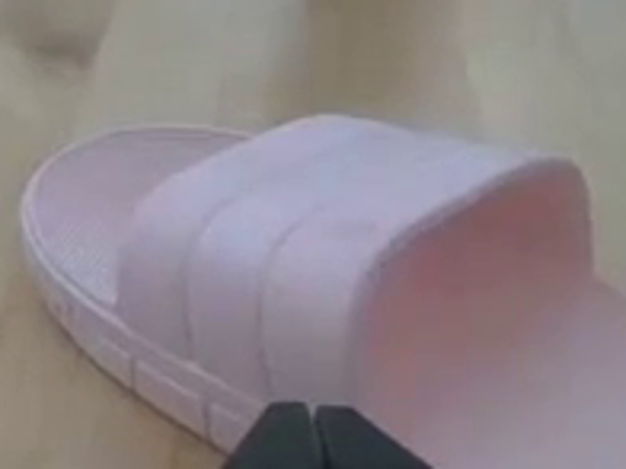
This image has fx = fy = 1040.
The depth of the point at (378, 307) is 20.8 centimeters.
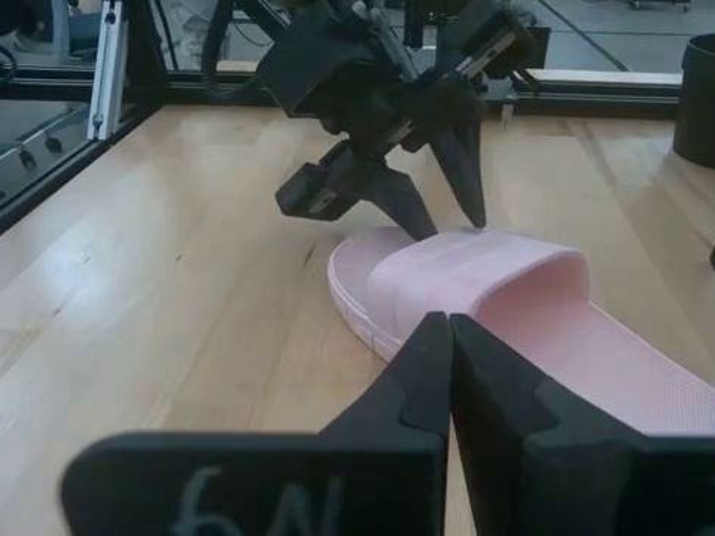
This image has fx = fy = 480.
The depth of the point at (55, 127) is 252.9 centimeters.
